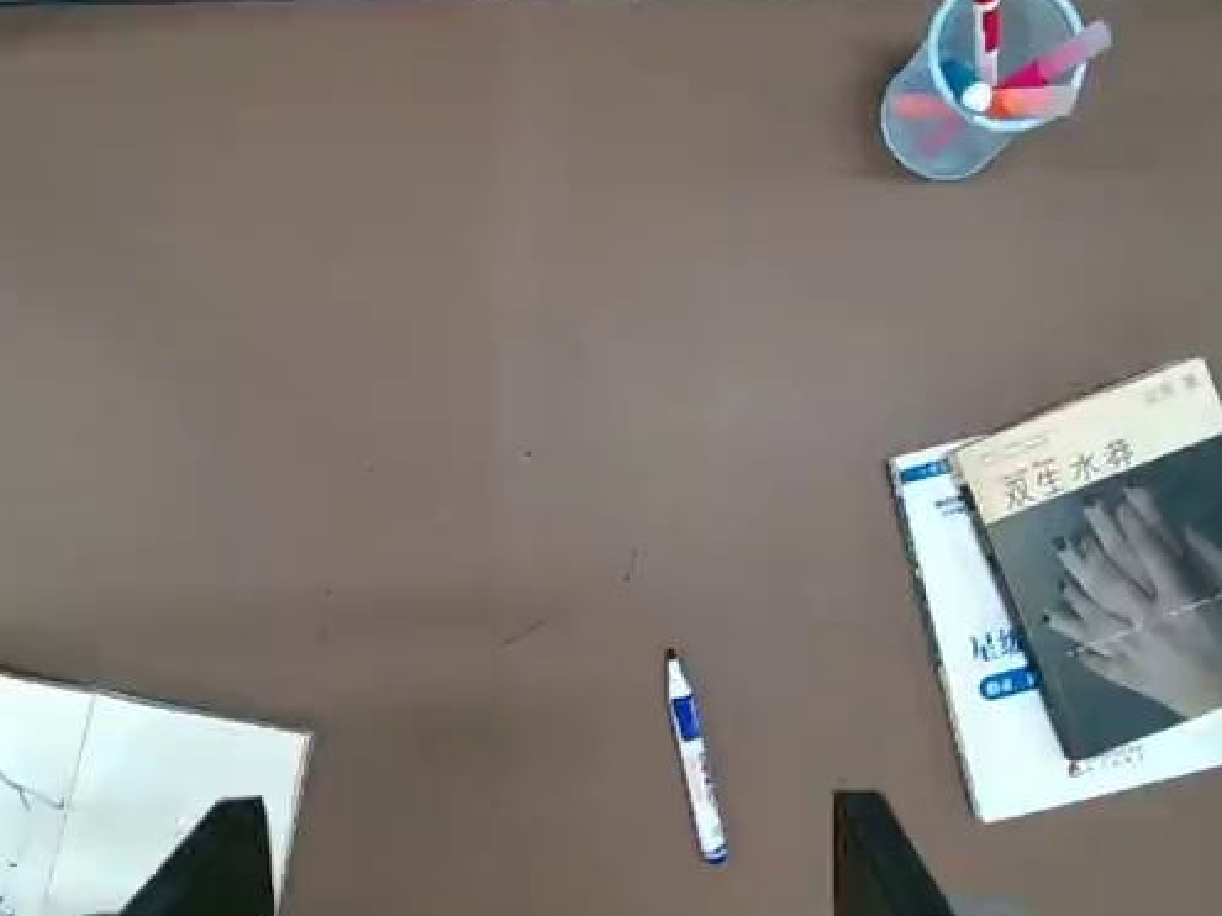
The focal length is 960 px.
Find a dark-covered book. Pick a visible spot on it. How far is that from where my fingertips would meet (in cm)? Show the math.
Where the fingertips would meet: at (560, 798), depth ~ 15.6 cm
Dark-covered book: at (1117, 509), depth ~ 58.7 cm
Ahead = object depth - fingertip depth = 58.7 - 15.6 = 43.1 cm
Right of the fingertips ~ 32.0 cm
Down from the fingertips ~ -2.6 cm
Total distance = sqrt(ahead**2 + right**2 + down**2) = sqrt(43.1**2 + 32.0**2 + (-2.6)**2) = 53.7 cm
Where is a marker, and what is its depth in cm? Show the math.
Position in the image: (677, 692)
Edge pixels: (670, 650), (715, 862)
Apparent span = sqrt((715 - 670)**2 + (862 - 650)**2) = 217 px
Real span ~ 13.6 cm
Distance = focal length * real span / apparent span = 960 * 13.6 / 217 = 60.2 cm
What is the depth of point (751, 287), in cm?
62.1
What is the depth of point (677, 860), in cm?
60.7
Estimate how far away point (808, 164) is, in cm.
62.5
